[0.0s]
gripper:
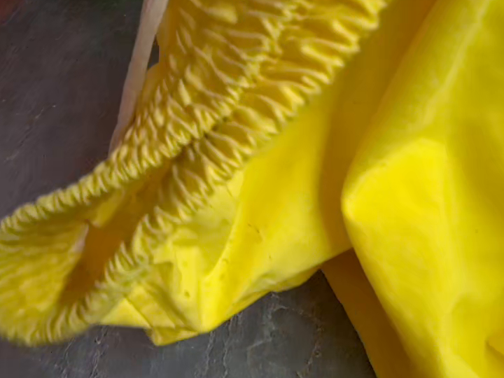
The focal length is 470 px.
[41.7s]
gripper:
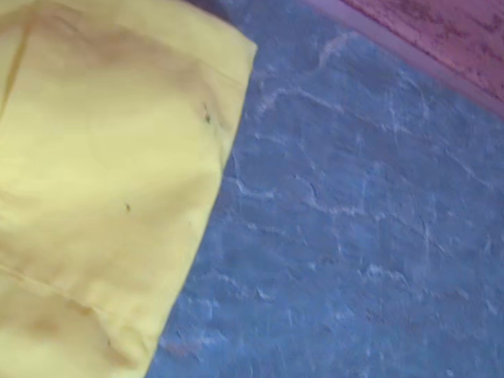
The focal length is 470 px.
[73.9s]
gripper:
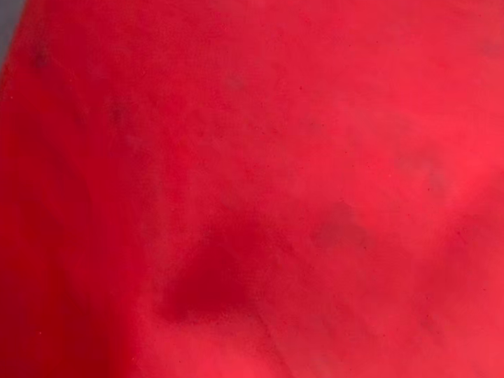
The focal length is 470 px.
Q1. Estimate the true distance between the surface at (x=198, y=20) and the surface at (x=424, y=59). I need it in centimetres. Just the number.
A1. 5.5

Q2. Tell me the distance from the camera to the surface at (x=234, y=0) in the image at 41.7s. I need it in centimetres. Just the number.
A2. 33.9

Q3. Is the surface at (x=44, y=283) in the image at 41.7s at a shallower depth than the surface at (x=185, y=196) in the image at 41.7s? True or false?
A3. True

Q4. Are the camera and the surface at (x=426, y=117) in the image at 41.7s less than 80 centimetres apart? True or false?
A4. True

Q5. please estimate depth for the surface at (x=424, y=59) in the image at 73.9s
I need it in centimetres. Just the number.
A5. 12.5

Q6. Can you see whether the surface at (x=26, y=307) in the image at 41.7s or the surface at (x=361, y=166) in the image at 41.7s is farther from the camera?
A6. surface at (x=361, y=166) in the image at 41.7s

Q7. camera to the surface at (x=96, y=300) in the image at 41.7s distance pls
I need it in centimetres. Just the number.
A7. 23.8

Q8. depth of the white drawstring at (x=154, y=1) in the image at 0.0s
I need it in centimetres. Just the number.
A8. 11.1

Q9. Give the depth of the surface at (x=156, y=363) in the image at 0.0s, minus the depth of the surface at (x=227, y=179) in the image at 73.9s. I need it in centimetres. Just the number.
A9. 14.5

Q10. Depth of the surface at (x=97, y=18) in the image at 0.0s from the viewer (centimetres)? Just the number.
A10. 46.3

